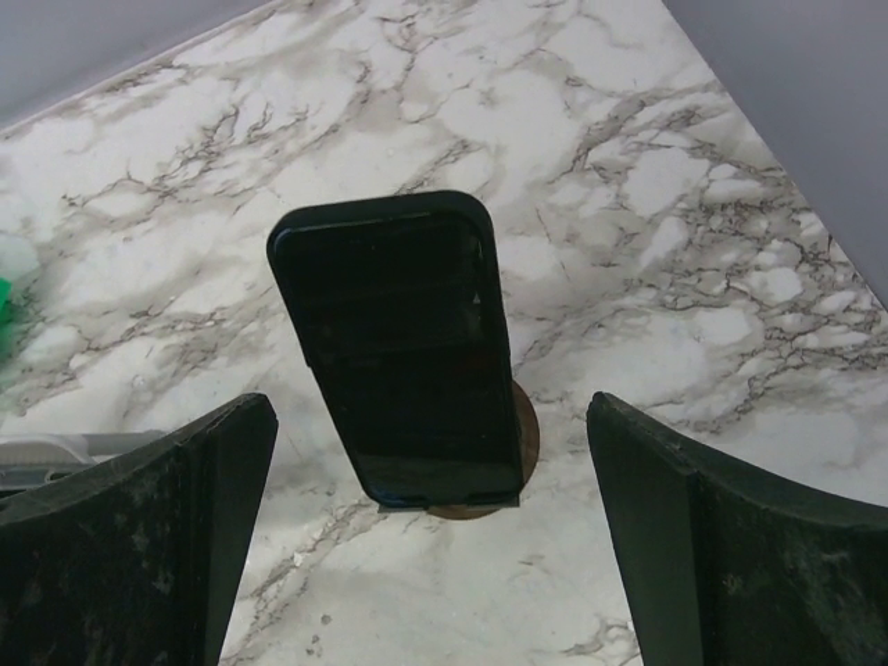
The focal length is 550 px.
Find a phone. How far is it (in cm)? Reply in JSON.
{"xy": [390, 280], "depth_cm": 18.1}
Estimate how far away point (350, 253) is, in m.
0.175
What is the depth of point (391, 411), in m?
0.218
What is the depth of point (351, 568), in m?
0.316
